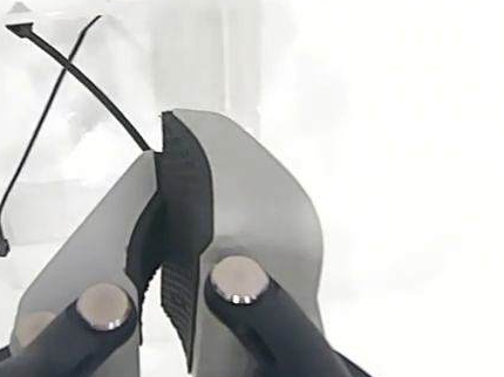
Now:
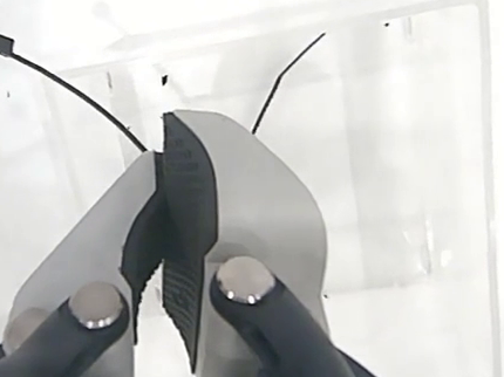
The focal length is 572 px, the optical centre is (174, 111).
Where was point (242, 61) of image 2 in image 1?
[46, 6]
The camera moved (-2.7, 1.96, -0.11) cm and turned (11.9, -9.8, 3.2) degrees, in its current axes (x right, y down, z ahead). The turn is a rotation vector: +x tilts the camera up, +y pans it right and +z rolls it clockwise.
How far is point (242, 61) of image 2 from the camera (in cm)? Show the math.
Match in image 1: (46, 6)
Lens distortion: small
Without the rotation = (46, 6) rotated by (-11.9, 9.8, -3.2) degrees = (145, 132)
Parallax in x = 145 - 242 = -97 px
Pixels from centre = 145 - 174 = -29 px
Depth = (focal length * move right - pixels from centre * move ahead) / parallax = (572 * (-2.7) - (-29) * (-0.11)) / (-97) = (-1544.4 - 3.19) / (-97) = -1547.59 / (-97) = 16.0 cm
